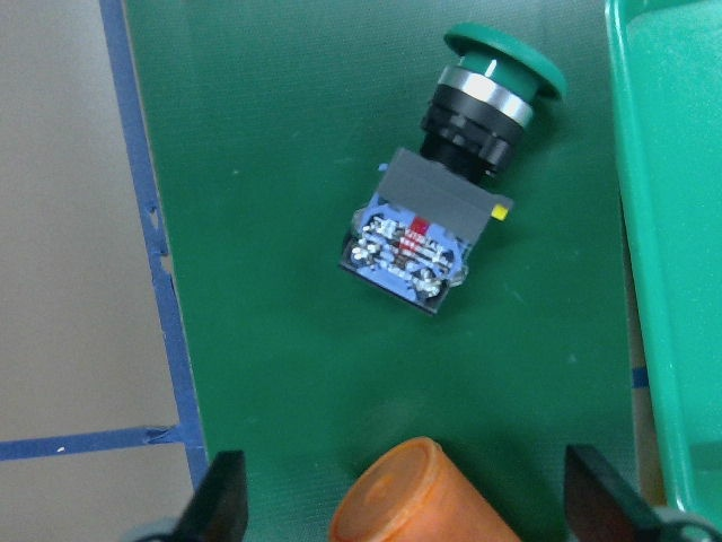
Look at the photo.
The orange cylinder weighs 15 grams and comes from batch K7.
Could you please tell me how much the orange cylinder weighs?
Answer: 15 grams
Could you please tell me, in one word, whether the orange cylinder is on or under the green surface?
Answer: On
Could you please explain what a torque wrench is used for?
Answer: A torque wrench is used to tighten nuts and bolts to a chosen torque.
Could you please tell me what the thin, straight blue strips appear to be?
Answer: They appear to be strips of blue tape.
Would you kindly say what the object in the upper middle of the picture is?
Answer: A push-button switch
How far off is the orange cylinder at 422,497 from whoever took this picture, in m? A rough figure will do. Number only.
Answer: 0.15
